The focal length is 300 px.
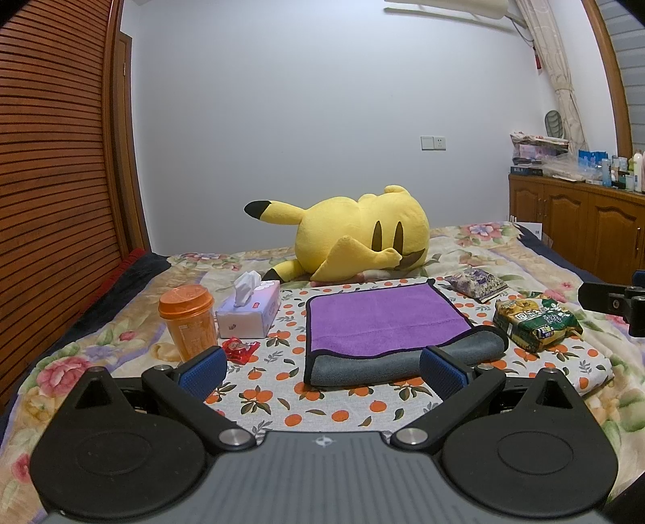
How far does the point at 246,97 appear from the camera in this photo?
5.231ft

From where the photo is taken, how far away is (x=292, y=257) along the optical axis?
3.529ft

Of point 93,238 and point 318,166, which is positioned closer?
point 93,238

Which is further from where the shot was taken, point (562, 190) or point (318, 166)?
point (318, 166)

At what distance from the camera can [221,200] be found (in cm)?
182.1

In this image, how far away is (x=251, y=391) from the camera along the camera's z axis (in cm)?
39.1

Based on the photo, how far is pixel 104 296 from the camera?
2.192 ft

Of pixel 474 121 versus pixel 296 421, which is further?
pixel 474 121

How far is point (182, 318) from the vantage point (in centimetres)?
36.7

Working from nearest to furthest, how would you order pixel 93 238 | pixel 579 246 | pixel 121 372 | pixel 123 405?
pixel 123 405 < pixel 121 372 < pixel 93 238 < pixel 579 246

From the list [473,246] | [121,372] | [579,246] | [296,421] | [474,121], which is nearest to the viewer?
[296,421]

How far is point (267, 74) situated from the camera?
1.547 meters

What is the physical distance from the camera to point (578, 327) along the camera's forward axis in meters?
0.392

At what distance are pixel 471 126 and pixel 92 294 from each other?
7.301 feet

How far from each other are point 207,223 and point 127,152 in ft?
2.567

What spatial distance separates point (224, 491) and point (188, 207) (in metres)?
2.065

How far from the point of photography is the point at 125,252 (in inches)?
34.61

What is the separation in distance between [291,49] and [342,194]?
41.12 inches

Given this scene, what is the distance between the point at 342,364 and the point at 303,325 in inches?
7.15

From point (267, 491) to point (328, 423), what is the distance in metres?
0.313

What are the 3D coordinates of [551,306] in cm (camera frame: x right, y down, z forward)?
(42.6, 5.0, 44.5)

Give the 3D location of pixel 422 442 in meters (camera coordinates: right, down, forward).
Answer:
(0.022, 0.036, 0.057)

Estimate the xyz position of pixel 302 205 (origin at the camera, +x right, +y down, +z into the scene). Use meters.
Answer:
(-0.145, -0.468, 1.855)
